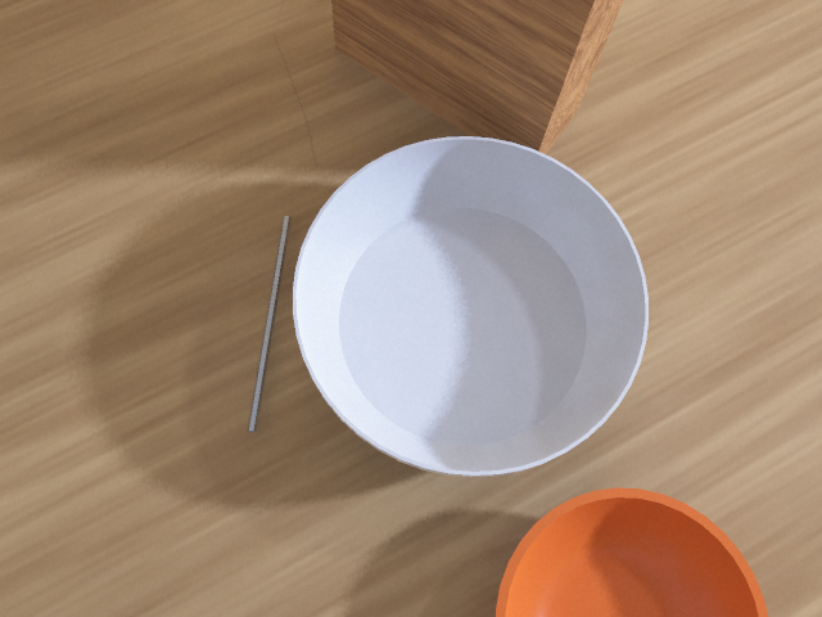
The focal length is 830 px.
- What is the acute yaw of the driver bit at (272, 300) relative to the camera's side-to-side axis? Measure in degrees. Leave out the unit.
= 84
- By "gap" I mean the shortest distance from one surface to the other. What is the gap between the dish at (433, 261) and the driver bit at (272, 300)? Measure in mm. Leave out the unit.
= 20
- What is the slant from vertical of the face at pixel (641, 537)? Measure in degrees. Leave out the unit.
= 47
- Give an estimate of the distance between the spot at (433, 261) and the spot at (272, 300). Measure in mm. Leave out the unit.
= 59
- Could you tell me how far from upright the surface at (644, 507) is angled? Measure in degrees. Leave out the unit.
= 25
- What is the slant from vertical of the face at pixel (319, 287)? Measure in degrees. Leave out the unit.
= 32
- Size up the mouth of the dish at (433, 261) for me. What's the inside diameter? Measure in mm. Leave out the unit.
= 112
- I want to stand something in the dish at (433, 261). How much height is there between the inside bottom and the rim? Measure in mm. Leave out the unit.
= 29
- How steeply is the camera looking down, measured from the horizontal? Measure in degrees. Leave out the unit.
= 72
